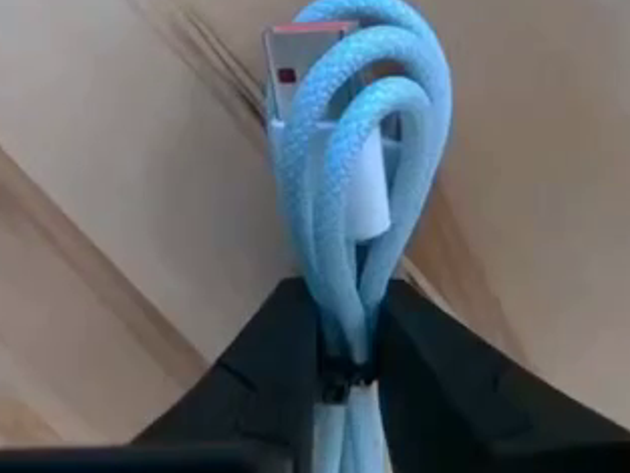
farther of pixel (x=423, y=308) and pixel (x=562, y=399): pixel (x=423, y=308)
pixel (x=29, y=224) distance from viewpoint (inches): 4.1
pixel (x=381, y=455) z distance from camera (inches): 4.2
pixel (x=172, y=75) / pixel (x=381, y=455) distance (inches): 2.6
